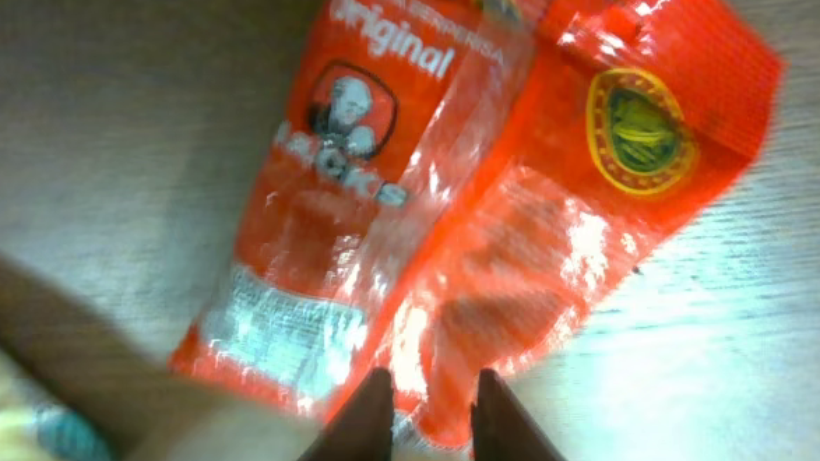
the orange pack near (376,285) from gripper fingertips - 28 mm
